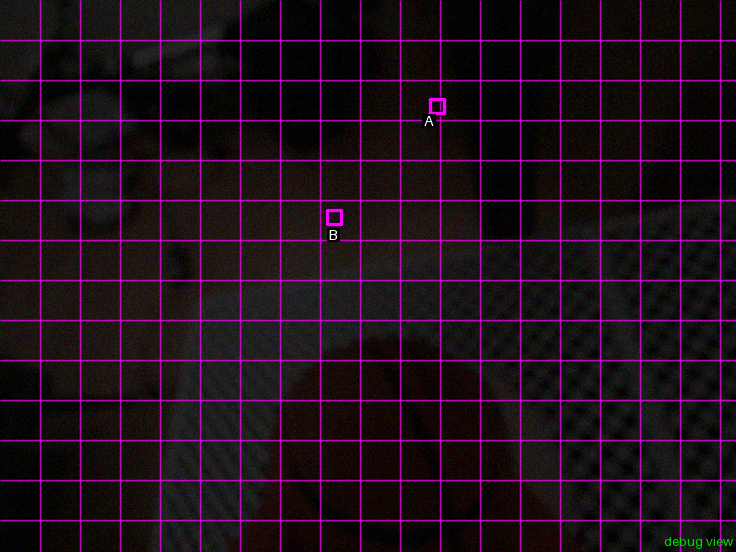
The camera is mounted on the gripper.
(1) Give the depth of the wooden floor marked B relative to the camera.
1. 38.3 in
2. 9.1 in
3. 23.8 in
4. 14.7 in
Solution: 1.
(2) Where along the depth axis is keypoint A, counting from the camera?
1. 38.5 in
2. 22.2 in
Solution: 1.
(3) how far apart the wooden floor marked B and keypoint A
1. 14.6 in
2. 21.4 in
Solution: 1.
